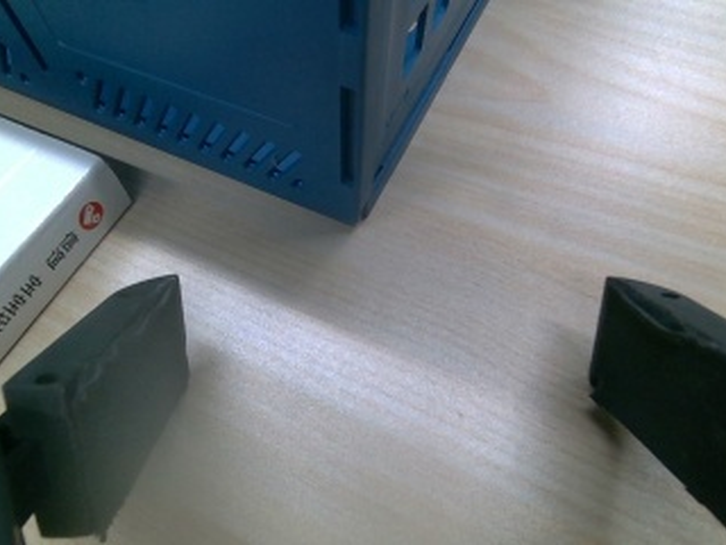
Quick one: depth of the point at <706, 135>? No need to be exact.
14 centimetres
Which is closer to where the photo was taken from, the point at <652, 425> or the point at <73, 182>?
the point at <652, 425>
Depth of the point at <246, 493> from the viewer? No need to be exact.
9 centimetres
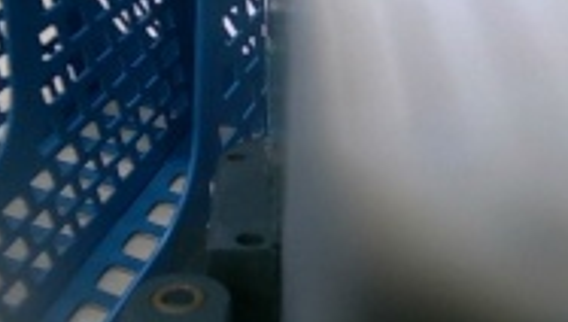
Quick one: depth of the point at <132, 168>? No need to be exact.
35 centimetres
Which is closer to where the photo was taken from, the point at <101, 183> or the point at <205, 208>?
the point at <205, 208>
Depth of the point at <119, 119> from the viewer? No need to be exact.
33 centimetres
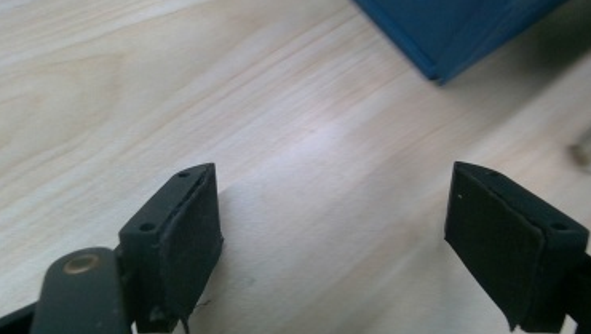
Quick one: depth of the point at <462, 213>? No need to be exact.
8 centimetres
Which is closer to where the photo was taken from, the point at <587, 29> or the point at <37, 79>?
the point at <37, 79>
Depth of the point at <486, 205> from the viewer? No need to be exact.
7 centimetres
